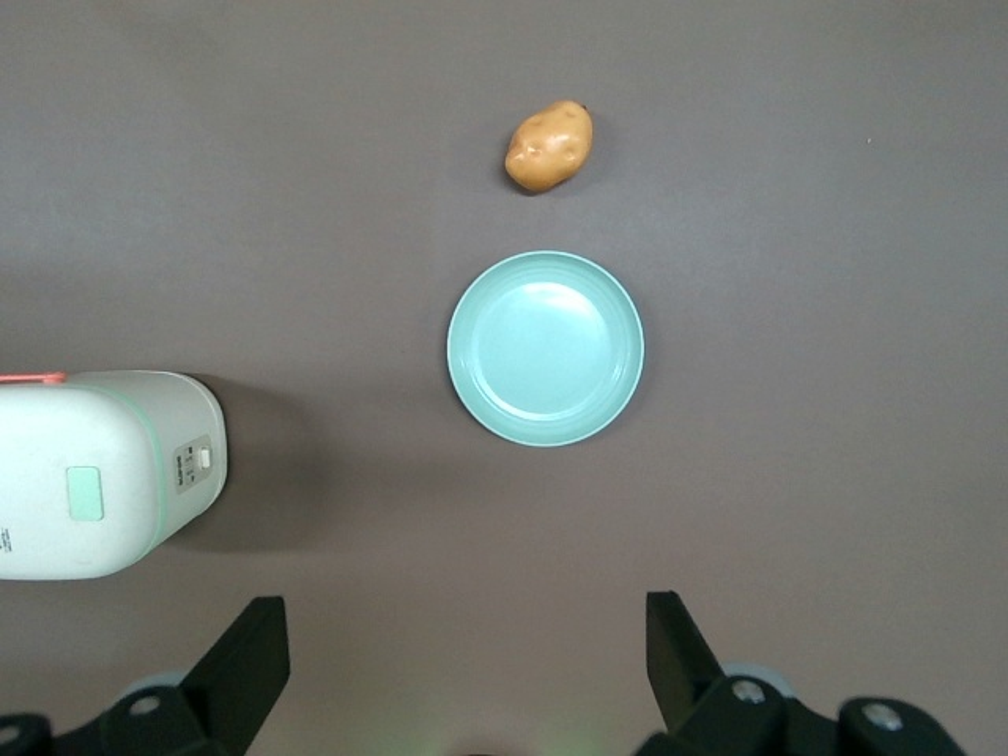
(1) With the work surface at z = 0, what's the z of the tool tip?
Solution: 489 mm
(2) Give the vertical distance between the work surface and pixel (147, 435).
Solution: 152 mm
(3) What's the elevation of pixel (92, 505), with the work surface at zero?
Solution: 182 mm
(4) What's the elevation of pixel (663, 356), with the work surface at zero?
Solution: 0 mm
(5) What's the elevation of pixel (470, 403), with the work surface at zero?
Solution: 22 mm
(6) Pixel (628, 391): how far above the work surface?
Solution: 24 mm
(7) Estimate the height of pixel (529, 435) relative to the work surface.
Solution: 17 mm
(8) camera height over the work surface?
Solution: 636 mm
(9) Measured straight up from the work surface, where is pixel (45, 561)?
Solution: 181 mm
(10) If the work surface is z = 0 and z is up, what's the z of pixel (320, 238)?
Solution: 0 mm
